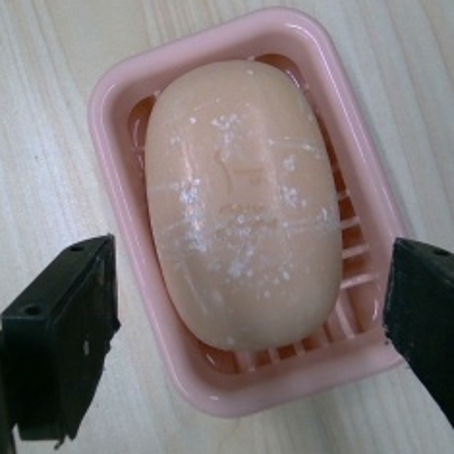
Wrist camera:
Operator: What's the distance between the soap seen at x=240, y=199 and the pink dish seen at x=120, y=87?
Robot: 0.057 m
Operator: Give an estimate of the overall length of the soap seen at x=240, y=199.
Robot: 0.090 m
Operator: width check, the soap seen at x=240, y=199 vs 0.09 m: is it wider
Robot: no
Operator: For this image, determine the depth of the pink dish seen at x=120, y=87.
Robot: 0.139 m
